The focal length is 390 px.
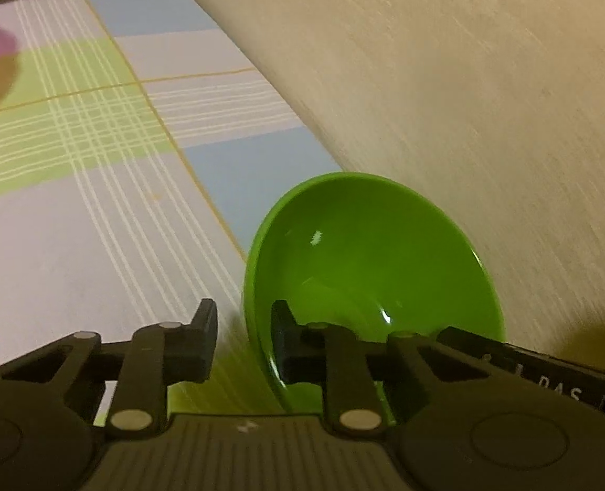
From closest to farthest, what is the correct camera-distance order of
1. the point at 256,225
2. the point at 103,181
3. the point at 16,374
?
1. the point at 16,374
2. the point at 103,181
3. the point at 256,225

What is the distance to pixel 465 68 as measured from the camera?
222mm

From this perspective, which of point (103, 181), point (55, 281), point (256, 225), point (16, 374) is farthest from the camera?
point (256, 225)

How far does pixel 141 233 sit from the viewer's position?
220 millimetres

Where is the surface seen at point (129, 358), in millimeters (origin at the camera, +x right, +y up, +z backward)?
(-38, -26, -80)

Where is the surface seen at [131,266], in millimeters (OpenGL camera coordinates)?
(-97, -13, -209)

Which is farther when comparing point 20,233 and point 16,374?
point 20,233

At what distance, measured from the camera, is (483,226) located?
25.7 cm

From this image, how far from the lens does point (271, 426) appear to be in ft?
0.203

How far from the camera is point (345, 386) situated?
0.076m

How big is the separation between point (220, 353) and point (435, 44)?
238mm

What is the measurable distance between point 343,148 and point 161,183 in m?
0.156

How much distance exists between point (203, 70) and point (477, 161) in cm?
24.1

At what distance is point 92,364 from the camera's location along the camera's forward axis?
0.080 metres

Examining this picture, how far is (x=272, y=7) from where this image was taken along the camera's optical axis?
1.033ft

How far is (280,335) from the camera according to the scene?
11.0cm

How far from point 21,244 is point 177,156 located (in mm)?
124

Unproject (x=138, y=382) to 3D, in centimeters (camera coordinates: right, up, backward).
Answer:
(-3.2, -2.8, -7.0)

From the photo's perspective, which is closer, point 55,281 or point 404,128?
point 55,281

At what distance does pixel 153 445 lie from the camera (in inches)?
2.11

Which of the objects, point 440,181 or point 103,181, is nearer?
point 103,181

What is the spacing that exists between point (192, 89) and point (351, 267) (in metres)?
0.196

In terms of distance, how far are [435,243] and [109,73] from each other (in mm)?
275
